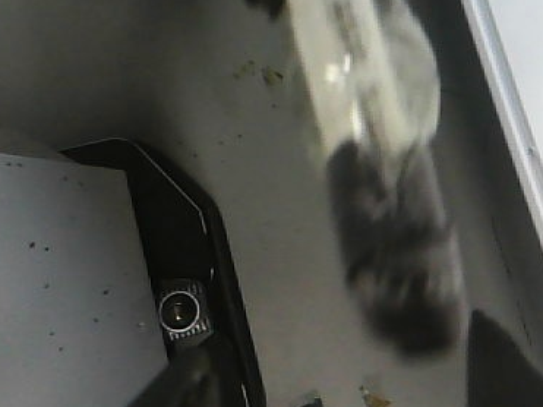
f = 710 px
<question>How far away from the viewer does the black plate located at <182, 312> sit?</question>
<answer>Around 82 centimeters.</answer>
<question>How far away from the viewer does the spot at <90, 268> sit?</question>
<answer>Around 70 centimeters.</answer>
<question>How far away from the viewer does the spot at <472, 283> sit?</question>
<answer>Around 91 centimeters.</answer>
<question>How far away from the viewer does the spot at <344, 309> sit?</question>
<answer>Around 92 centimeters.</answer>
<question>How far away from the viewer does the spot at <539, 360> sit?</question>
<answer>Around 89 centimeters.</answer>
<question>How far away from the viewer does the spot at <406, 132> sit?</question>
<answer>Around 12 centimeters.</answer>
